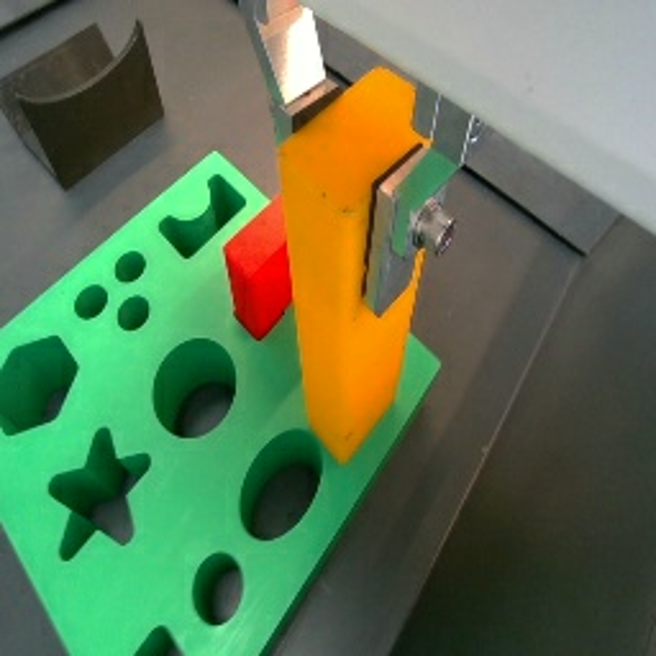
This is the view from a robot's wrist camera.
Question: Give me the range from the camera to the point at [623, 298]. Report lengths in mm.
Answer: 267 mm.

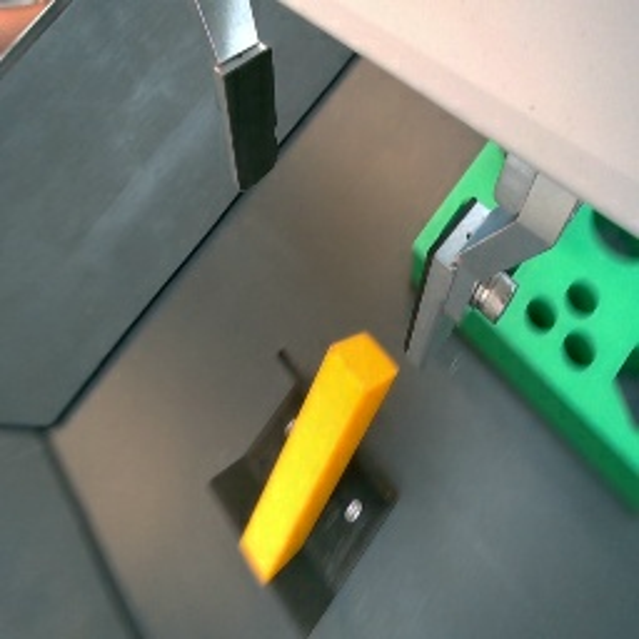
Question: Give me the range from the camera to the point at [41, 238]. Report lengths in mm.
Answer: 382 mm.

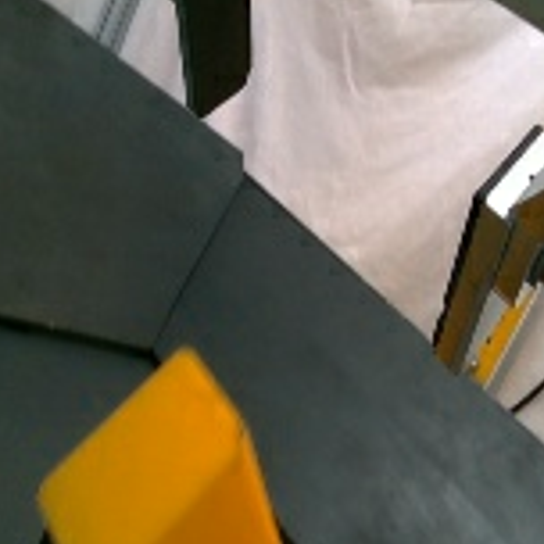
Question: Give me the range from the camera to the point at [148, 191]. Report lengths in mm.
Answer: 539 mm.

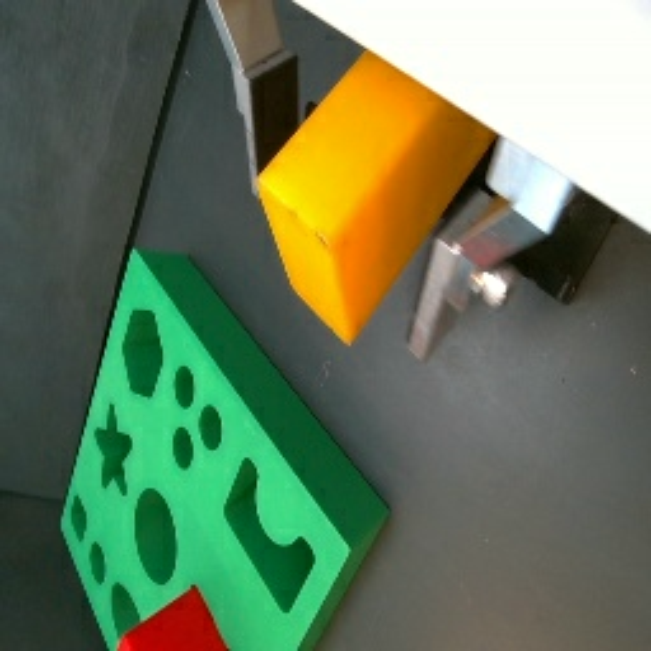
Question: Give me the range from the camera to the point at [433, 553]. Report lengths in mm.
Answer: 226 mm.

